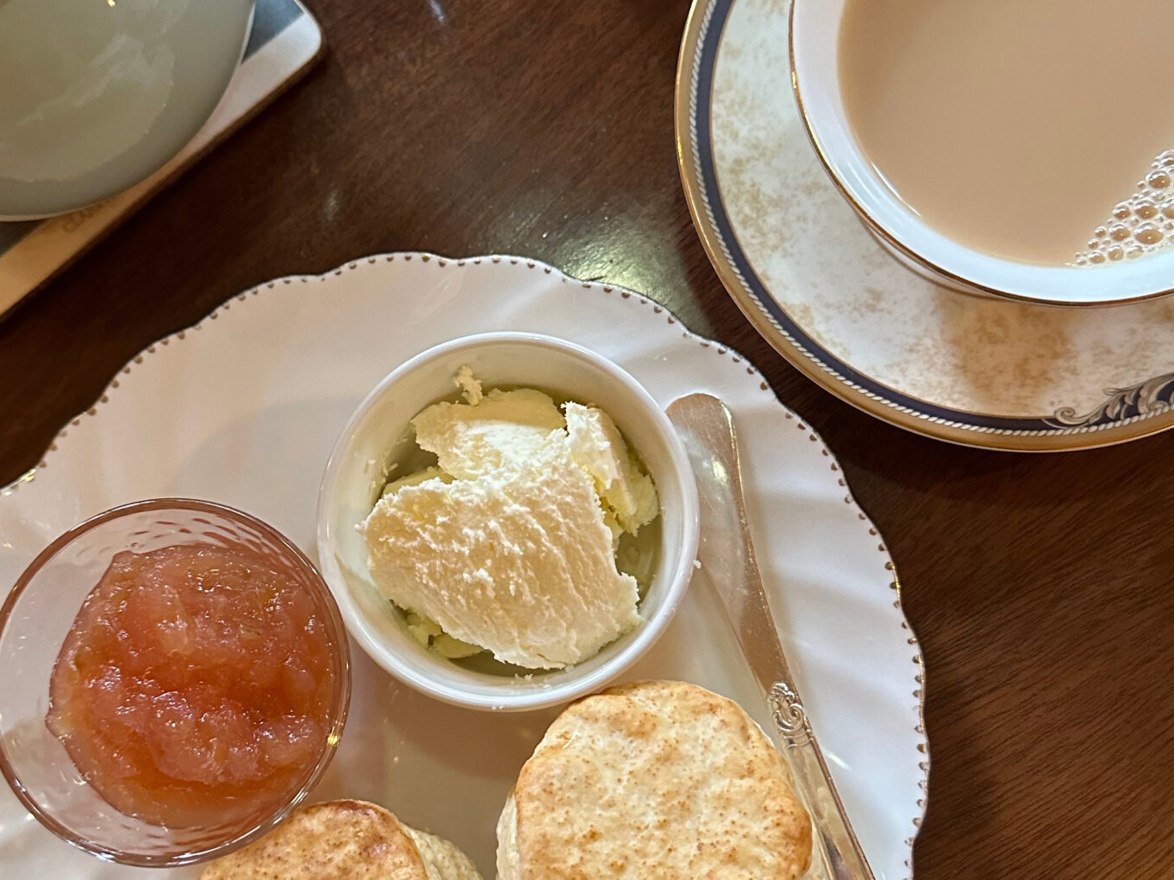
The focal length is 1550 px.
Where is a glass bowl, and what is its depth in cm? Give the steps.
Location: (40, 650)
Edge pixels: (69, 840), (182, 498)
Size in pixels = √((182 - 69)² + (840 - 498)²) = 360 px
Real size ≈ 6.8 cm
Depth = focal length · real size / size in pixels = 1550 · 6.8 / 360 = 29.3 cm
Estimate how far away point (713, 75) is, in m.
0.31
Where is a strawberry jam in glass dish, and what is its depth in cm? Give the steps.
Location: (167, 683)
Edge pixels: (35, 815), (298, 551)
Size in pixels = √((298 - 35)² + (815 - 551)²) = 373 px
Real size ≈ 6.9 cm
Depth = focal length · real size / size in pixels = 1550 · 6.9 / 373 = 28.7 cm
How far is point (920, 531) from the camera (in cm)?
31.2
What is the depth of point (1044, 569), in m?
0.31
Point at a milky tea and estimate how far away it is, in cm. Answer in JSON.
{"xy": [1066, 61], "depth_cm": 29.6}
